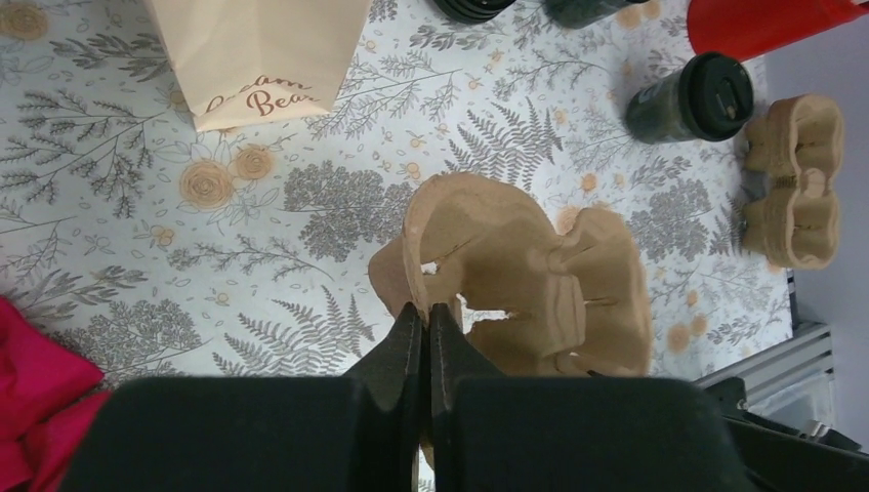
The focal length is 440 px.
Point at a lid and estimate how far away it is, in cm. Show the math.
Pixel: (716, 105)
Edges: (716, 52), (716, 140)
Size in the image = 140 - 52 = 88 px
Actual size ≈ 8.5 cm
Depth = focal length · actual size / size in the image = 440 · 8.5 / 88 = 42.5 cm
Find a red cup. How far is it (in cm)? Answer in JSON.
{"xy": [746, 28], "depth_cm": 50.5}
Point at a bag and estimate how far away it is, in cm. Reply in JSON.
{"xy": [260, 51], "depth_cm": 28.1}
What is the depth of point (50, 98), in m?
0.319
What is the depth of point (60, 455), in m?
0.302
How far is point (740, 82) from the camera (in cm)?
43.6
